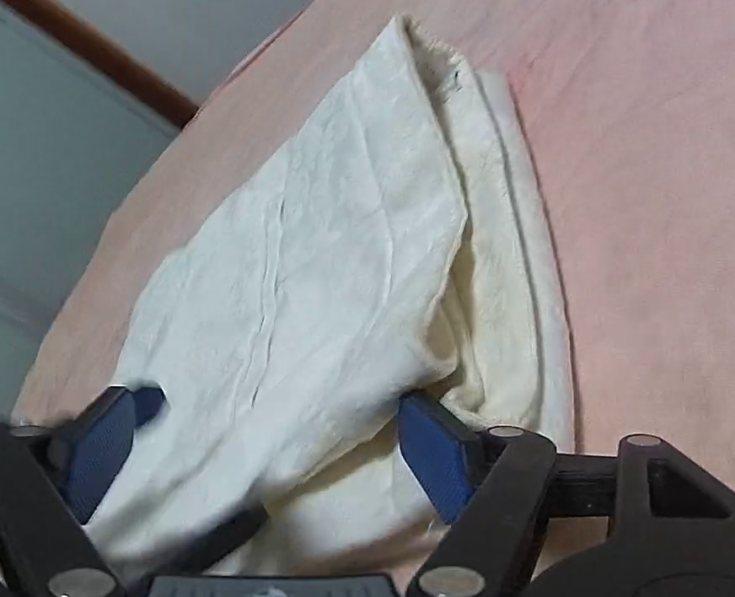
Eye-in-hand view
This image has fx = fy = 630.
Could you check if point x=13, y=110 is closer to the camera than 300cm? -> yes
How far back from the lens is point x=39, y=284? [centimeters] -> 121.8cm
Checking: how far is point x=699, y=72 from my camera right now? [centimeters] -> 18.2cm
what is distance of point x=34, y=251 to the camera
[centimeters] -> 124.0cm
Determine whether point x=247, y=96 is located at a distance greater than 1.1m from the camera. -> no
